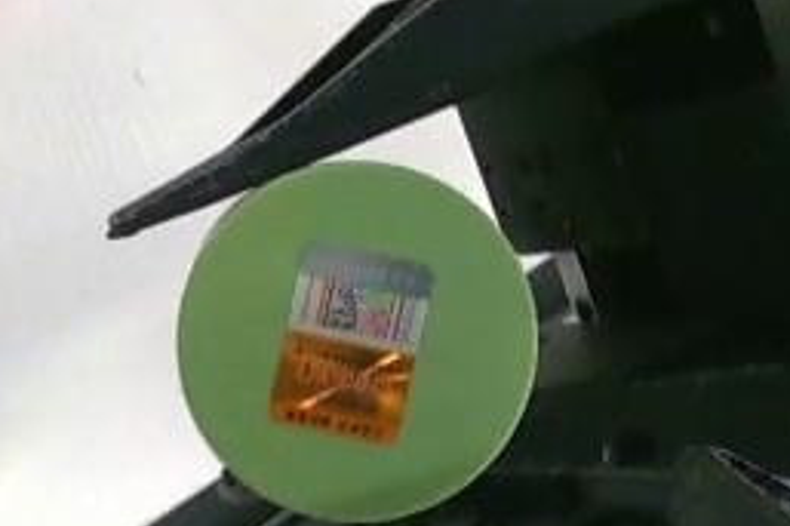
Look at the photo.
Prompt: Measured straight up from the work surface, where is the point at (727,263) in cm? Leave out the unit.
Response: 30.8

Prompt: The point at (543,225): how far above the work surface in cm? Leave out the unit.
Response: 26.2

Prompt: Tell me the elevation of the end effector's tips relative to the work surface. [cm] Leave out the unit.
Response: 29.5

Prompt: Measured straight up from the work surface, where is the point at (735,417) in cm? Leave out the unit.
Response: 31.3

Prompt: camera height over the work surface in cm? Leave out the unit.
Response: 40.5

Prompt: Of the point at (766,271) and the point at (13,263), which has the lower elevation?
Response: point at (13,263)

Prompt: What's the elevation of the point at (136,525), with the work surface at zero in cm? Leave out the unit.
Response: 0.0

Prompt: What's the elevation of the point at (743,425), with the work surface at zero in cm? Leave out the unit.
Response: 31.4

